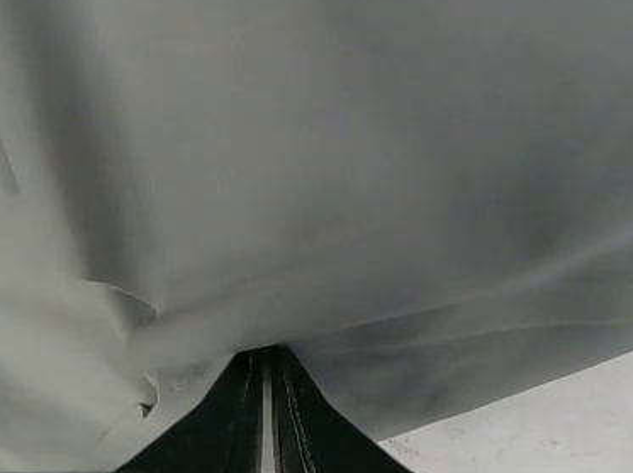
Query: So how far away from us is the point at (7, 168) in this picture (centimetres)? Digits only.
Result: 13.5
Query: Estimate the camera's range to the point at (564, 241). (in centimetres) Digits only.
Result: 12.3
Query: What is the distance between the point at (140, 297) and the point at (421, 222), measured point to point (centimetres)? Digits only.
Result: 6.7
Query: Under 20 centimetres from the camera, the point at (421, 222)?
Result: Yes.
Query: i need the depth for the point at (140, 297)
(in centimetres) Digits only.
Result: 15.0
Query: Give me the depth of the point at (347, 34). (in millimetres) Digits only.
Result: 110
